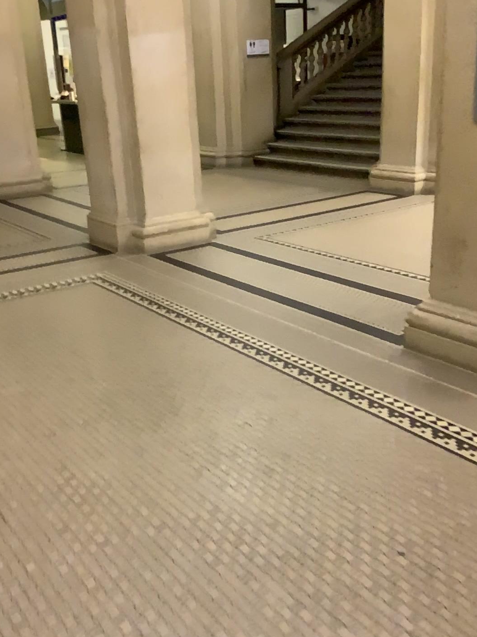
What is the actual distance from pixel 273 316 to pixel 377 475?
191cm

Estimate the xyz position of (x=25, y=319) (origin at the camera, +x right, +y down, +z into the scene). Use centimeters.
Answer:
(-137, 1, 466)

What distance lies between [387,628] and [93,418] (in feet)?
5.79

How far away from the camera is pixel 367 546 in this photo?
7.56ft

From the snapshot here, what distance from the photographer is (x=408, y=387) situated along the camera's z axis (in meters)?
3.45

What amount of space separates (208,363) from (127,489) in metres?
1.23

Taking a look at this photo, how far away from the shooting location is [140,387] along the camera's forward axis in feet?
11.8

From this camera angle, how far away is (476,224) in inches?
139

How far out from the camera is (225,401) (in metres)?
3.40

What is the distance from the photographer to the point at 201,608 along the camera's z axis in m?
2.07

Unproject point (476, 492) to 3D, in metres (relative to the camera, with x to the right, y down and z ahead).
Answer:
(0.85, 0.62, 2.56)

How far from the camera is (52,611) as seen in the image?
2.08 metres

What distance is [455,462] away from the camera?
2.77 meters

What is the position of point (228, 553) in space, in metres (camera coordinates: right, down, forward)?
(-0.03, 0.76, 2.31)

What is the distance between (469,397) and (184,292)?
2.28 metres

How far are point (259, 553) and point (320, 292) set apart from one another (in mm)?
2784

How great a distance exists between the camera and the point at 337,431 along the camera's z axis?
10.1 feet
